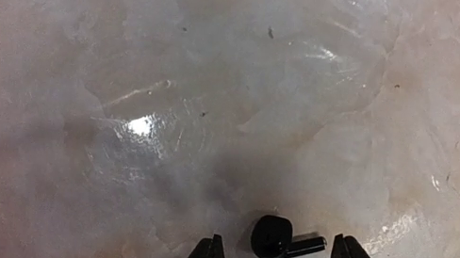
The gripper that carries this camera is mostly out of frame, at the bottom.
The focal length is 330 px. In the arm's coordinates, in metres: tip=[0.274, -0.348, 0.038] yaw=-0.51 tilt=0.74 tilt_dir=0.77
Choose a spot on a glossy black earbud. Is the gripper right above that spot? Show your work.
Glossy black earbud: at (273, 244)
Going straight down, the gripper lands at: (260, 236)
Offset right in the picture ≈ 0.005 m
Offset up in the picture ≈ -0.003 m
Picture right, in the arm's axes = (cos(yaw), sin(yaw)) = (cos(-0.51), sin(-0.51)) = (0.873, -0.488)
Picture up, in the arm's axes = (-sin(yaw), cos(yaw)) = (0.488, 0.873)
Move = offset right × picture right + offset up × picture up = 0.005 × (0.873, -0.488) + (-0.003) × (0.488, 0.873) = (0.003, -0.005) m
Goal = tip + move = (0.274, -0.348) + (0.003, -0.005) = (0.277, -0.353) m
Distance to move = √(0.003² + (-0.005)²) = 0.006 m
Lined up (within 0.02 m)? 0.006 < 0.02, so yes
